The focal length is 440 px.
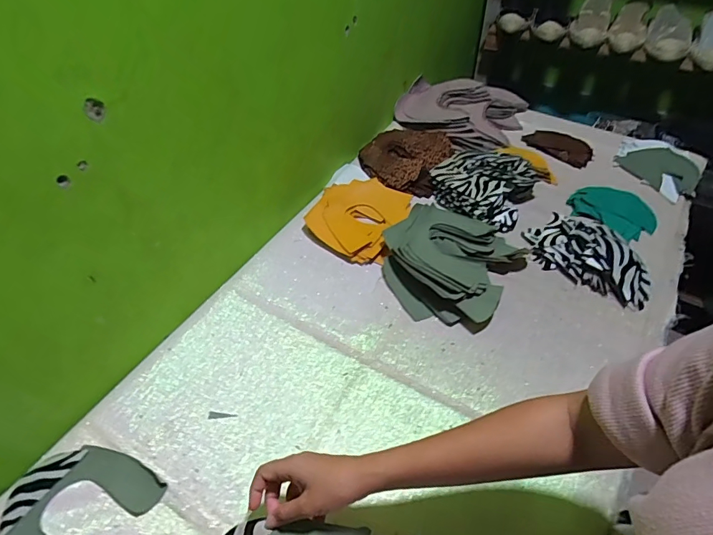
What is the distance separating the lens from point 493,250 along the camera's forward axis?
0.701m

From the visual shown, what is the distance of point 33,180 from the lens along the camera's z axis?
41.6 centimetres

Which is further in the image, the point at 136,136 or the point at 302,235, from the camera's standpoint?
the point at 302,235

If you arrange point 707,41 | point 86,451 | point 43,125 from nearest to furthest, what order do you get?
point 43,125
point 86,451
point 707,41

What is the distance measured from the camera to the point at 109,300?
54.5 centimetres

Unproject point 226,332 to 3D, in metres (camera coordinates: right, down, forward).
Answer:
(-0.192, 0.095, 0.652)

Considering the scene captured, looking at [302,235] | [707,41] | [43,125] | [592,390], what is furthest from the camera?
[707,41]

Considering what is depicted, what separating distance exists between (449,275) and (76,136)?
0.493 m

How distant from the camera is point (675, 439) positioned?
278mm

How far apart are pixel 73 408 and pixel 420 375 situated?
0.452 meters

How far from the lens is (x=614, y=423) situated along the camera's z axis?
0.314 metres

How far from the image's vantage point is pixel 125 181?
0.492 metres

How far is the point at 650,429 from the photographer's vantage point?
294 millimetres

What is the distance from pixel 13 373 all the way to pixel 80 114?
285mm

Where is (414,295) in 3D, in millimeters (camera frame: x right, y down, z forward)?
(89, 42, 680)

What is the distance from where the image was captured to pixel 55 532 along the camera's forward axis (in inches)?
18.60

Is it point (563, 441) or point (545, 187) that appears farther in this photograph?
point (545, 187)

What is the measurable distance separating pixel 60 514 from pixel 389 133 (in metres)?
0.813

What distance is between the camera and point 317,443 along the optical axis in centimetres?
55.2

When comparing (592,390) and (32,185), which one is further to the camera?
(32,185)

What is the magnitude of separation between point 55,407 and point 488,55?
1139mm

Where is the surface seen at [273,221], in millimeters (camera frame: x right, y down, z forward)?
(-145, -80, 768)

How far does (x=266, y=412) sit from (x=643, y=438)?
0.422 metres
